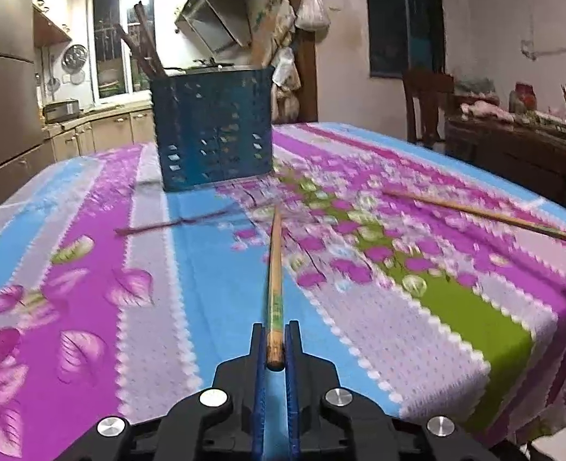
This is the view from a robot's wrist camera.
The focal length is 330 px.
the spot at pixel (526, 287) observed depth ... 19.4 centimetres
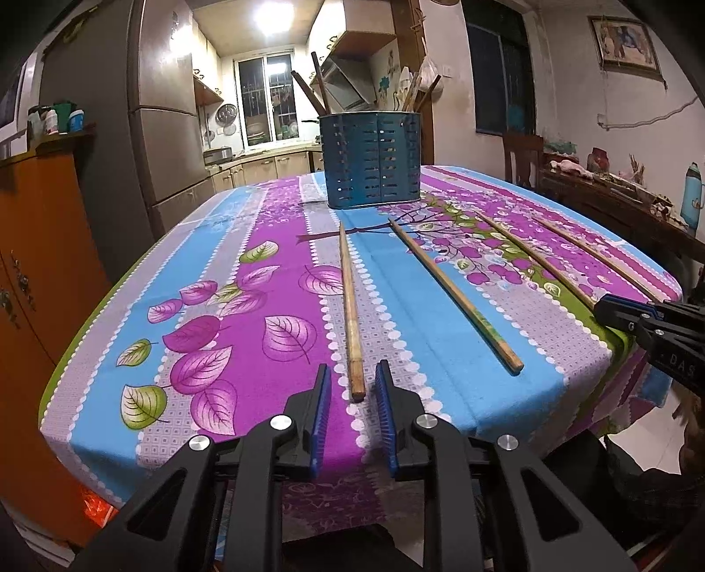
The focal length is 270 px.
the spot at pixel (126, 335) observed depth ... 17.4 centimetres
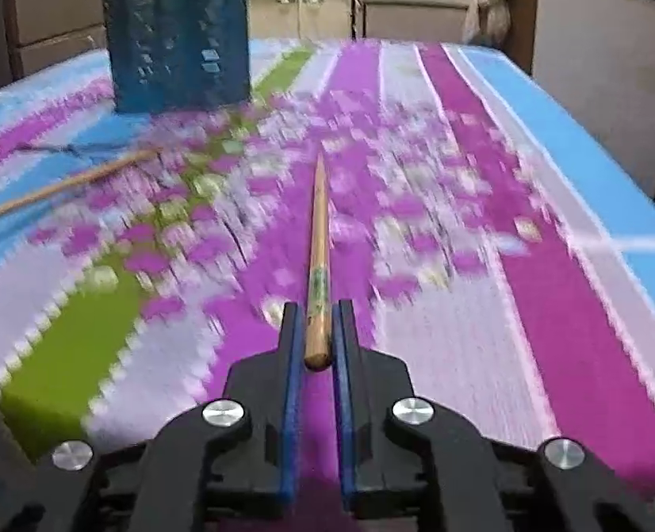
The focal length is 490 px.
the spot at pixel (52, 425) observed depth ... 15.0 centimetres
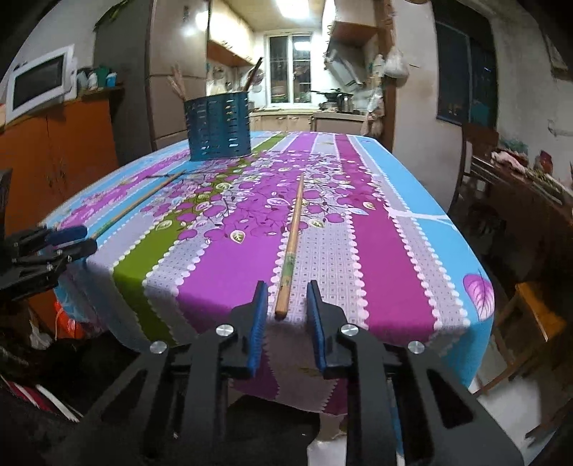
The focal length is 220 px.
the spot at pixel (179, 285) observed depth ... 13.8 centimetres
